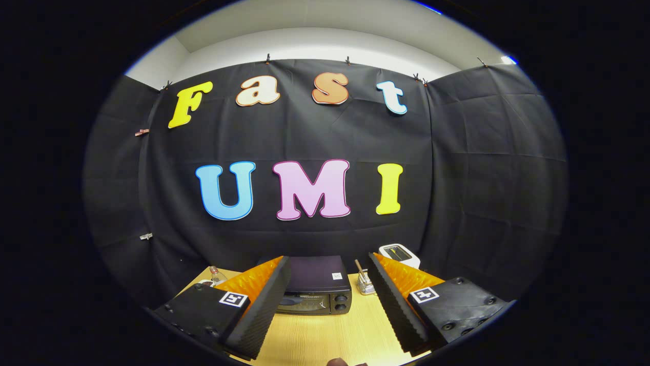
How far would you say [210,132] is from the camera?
0.626 m

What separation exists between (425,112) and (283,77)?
33.95 inches

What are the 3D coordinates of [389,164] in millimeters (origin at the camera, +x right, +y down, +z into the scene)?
(321, -106, 772)

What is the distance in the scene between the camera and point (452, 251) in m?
0.664

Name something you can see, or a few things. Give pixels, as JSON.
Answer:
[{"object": "wooden table", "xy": [324, 339]}]

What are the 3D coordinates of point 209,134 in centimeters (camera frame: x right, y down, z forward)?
(-56.4, -27.4, 62.6)

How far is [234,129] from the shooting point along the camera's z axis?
2.126ft

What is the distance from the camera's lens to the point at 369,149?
75.1cm

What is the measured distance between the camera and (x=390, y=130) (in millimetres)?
765

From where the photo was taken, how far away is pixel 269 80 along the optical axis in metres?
0.652

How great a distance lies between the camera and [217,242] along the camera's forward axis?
659 millimetres

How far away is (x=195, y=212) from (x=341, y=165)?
0.789 m

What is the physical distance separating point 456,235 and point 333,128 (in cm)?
94.9

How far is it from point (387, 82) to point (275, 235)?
1127mm

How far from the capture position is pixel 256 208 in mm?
687
